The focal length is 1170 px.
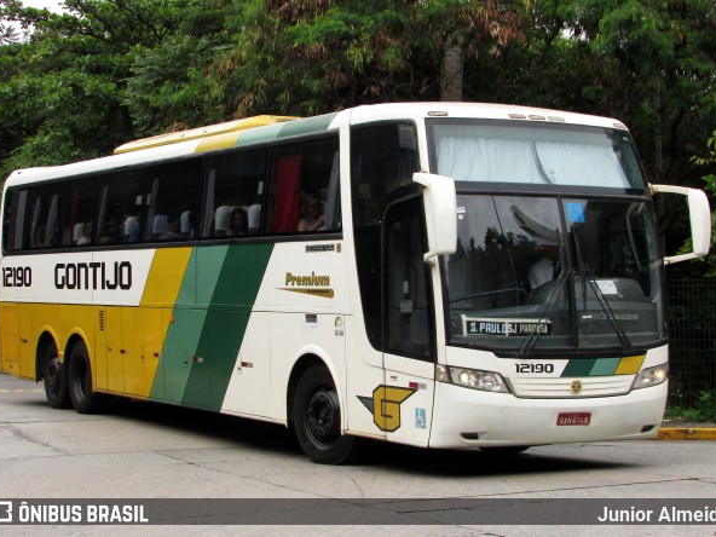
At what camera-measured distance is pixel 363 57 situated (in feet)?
58.7

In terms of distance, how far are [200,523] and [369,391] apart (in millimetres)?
2945

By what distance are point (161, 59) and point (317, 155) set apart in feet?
46.5

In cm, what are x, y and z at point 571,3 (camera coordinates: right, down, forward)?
(314, -390, 1722)

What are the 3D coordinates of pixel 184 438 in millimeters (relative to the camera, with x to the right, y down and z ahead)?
(-2198, 2152, 14817)

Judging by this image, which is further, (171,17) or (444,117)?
(171,17)

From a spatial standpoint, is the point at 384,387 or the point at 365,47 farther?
the point at 365,47

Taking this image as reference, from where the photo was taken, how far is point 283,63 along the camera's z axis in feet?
63.1

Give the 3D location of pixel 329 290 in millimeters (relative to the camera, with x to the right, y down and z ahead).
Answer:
(-288, 226, 11850)

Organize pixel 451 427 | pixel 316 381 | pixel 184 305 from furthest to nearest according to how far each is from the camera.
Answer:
1. pixel 184 305
2. pixel 316 381
3. pixel 451 427

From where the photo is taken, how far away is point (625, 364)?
1093 centimetres

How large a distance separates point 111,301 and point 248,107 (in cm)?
471

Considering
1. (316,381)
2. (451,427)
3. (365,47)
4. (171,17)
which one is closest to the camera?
(451,427)

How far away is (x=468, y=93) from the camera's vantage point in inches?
807

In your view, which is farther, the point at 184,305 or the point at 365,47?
the point at 365,47

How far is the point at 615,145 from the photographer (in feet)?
38.4

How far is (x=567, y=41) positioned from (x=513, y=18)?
2708 mm

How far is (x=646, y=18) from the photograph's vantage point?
53.8 ft

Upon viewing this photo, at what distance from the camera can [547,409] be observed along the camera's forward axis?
1048 cm

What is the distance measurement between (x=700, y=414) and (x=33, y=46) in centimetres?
2243

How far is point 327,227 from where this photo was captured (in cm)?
1192

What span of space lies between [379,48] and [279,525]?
10.8 metres

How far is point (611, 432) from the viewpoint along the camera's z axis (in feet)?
35.7
